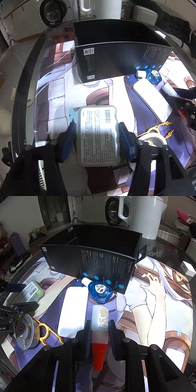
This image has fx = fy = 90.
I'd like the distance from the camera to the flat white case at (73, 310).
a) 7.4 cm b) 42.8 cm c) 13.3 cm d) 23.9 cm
c) 13.3 cm
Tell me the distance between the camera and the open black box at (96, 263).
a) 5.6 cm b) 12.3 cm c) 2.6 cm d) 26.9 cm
b) 12.3 cm
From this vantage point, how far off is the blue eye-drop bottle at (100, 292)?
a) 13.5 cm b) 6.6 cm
a) 13.5 cm
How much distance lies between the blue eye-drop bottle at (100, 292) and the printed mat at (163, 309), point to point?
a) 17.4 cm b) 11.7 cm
b) 11.7 cm
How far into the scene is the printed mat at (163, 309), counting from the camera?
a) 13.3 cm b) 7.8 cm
a) 13.3 cm
